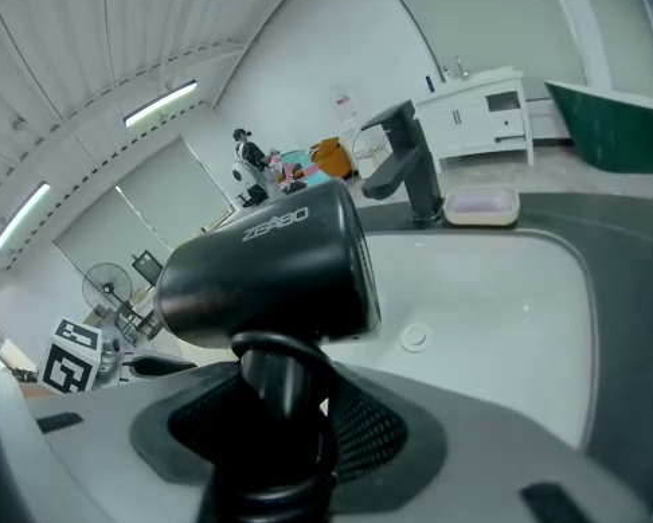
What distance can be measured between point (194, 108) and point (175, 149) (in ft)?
3.403

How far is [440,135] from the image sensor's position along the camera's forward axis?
5.538ft

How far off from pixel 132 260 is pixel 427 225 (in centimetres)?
478.8

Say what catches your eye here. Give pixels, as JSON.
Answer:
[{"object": "barrel", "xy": [265, 278]}]

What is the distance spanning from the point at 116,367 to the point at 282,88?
12.272 feet

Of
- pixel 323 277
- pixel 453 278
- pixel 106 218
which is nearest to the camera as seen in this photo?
pixel 323 277

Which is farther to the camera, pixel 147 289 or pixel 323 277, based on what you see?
pixel 147 289

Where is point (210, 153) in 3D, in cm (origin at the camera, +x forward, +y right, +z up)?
(367.4, -245.0, 239.8)

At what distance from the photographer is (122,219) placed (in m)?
2.729

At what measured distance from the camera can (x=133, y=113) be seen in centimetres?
144.9

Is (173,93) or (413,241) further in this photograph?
(173,93)

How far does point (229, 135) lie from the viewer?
3868 mm

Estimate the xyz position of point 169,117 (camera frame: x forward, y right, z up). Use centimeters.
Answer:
(277.0, -293.8, 291.2)

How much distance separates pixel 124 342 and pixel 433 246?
4708mm

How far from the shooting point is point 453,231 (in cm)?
28.1

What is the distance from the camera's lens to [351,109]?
88.80 inches

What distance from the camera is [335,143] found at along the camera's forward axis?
8.926 feet

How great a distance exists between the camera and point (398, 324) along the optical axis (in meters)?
0.372
